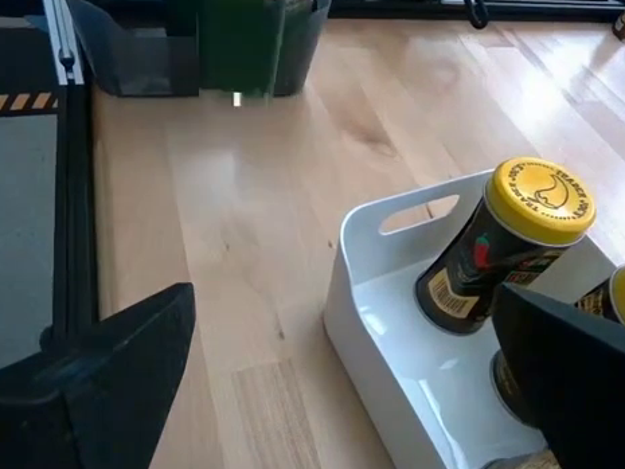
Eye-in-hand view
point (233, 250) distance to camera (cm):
28.7
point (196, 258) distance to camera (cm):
27.9
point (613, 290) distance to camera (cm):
18.7
